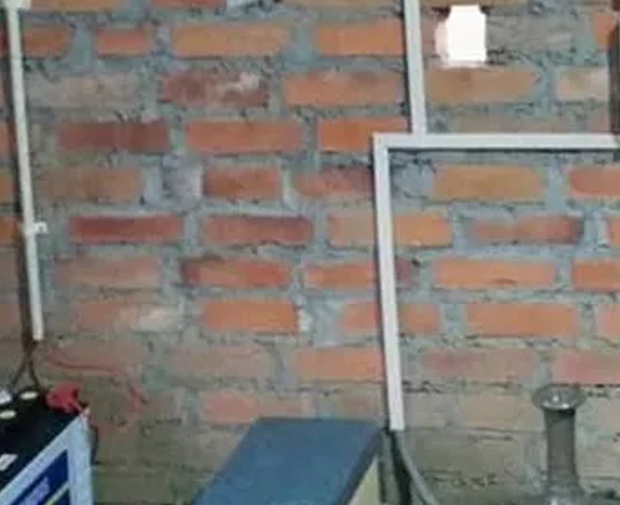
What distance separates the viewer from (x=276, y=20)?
9.52 ft

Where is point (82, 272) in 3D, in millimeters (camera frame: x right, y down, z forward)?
(-384, 34, 3119)

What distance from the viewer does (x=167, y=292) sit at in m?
3.08

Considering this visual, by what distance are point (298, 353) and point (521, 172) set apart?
500mm

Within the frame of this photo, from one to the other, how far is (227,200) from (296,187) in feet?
0.40

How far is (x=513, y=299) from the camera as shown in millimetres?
2911

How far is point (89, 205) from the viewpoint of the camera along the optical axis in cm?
308

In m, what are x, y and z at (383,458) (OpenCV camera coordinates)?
(0.12, 0.35, 3.05)

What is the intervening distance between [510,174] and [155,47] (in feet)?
2.02

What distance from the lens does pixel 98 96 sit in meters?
3.02

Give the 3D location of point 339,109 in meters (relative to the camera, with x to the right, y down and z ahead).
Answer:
(0.05, -0.23, 2.91)

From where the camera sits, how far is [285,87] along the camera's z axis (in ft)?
9.60

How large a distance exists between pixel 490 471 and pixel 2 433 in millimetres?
792

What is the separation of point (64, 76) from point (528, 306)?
853 mm

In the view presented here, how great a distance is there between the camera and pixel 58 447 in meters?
2.94

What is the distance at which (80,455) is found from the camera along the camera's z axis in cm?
303

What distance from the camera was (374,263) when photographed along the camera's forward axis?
9.73 feet

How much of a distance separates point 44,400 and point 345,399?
49 cm
